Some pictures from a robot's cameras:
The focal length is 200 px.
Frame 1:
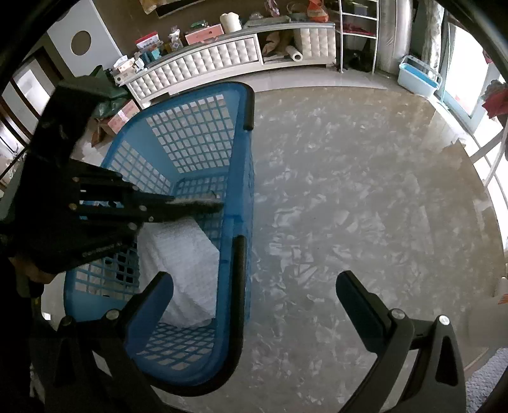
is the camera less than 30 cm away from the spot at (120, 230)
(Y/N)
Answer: Y
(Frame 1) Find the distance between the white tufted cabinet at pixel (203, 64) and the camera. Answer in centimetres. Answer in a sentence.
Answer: The picture puts the white tufted cabinet at pixel (203, 64) at a depth of 112.9 cm.
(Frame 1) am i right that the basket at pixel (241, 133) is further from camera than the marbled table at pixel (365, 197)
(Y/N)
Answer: N
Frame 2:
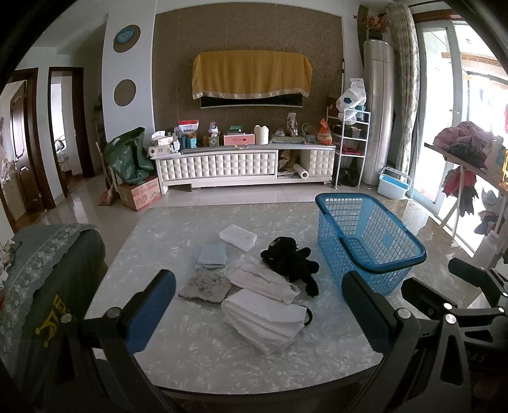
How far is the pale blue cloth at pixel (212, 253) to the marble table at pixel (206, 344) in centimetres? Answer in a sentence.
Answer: The straight-line distance between the pale blue cloth at pixel (212, 253) and the marble table at pixel (206, 344) is 24.0 cm.
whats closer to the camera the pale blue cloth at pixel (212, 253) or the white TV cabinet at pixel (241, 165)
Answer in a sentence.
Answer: In the comparison between the pale blue cloth at pixel (212, 253) and the white TV cabinet at pixel (241, 165), the closer to the camera is the pale blue cloth.
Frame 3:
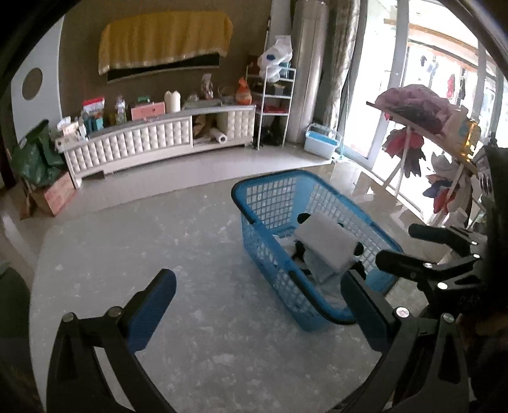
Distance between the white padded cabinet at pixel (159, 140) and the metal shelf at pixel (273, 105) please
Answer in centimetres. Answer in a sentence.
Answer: distance from the white padded cabinet at pixel (159, 140) to the metal shelf at pixel (273, 105) is roughly 113.9 cm
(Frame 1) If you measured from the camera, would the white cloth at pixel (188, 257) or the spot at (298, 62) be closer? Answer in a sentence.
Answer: Between the white cloth at pixel (188, 257) and the spot at (298, 62), the one closer to the camera is the white cloth at pixel (188, 257).
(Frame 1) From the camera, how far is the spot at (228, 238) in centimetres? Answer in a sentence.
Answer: The camera is separated from the spot at (228, 238) by 10.3 cm.
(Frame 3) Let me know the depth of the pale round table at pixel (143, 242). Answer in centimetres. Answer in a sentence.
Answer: The camera's distance to the pale round table at pixel (143, 242) comes out to 37.0 cm.
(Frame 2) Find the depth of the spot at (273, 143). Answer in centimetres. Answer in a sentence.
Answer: From the lens, the spot at (273, 143) is about 175.1 cm away.
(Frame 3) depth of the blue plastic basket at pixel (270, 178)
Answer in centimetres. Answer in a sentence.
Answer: The blue plastic basket at pixel (270, 178) sits 35.2 cm from the camera.
